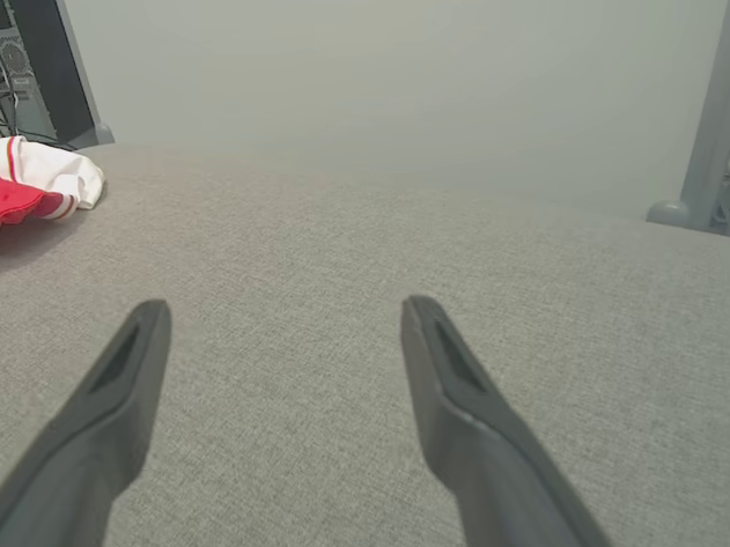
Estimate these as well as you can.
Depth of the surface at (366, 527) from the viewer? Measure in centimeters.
I'd say 19.3 cm.
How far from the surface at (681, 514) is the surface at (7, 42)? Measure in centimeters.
Looks like 195.9 cm.
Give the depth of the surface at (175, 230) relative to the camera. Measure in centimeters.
37.7 cm from the camera.
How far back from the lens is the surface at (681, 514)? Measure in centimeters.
That's 19.6 cm.
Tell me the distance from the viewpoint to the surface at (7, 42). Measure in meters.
Looks like 1.566 m.
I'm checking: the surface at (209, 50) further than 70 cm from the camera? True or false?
true
